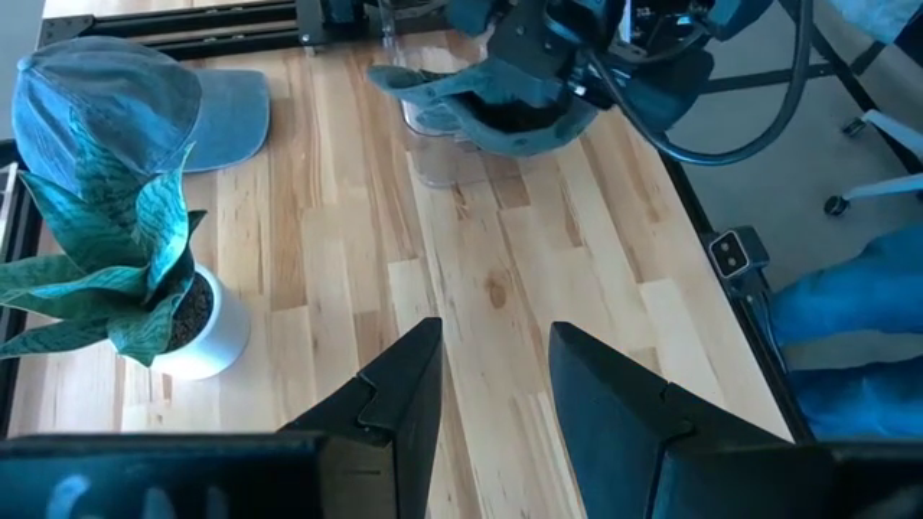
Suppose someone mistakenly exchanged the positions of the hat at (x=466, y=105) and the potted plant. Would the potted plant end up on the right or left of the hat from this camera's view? right
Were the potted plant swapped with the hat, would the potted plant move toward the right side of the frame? yes
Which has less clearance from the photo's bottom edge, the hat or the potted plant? the potted plant
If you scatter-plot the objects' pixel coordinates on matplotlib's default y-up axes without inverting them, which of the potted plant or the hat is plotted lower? the hat
